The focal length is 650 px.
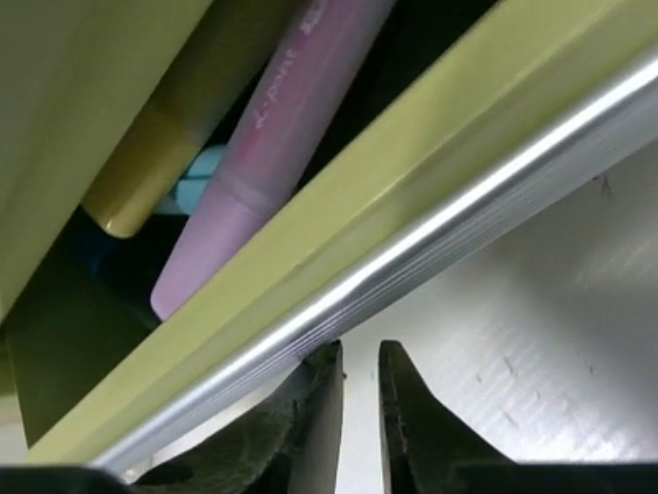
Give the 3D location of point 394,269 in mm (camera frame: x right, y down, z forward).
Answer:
(11, 4, 104)

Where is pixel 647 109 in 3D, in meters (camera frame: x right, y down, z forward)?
(0.037, -0.016, 0.073)

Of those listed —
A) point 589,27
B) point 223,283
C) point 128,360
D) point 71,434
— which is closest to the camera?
point 589,27

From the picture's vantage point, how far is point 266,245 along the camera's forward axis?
0.11 meters

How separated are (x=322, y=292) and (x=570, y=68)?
5.5 cm

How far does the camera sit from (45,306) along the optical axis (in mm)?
246

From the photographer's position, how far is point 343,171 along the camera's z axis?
0.10 m

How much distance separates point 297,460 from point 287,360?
0.05 metres

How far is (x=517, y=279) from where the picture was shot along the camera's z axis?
0.16m

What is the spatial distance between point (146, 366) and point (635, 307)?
10.9cm

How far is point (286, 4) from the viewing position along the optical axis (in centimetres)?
14.9

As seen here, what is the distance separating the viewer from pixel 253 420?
96 mm

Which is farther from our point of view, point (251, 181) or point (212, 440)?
point (251, 181)

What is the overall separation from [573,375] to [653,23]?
0.327 ft

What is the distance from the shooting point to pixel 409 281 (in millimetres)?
110

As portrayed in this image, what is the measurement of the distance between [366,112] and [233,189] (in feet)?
0.13

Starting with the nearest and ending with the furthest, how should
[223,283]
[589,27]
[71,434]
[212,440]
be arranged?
[589,27] → [212,440] → [223,283] → [71,434]

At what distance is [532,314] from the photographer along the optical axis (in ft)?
0.51

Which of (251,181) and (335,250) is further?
(251,181)

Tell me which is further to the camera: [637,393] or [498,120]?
[637,393]

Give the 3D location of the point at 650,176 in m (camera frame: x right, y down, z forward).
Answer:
(0.068, -0.015, 0.133)

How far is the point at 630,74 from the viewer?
0.07 meters

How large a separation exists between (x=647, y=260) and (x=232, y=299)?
0.286ft
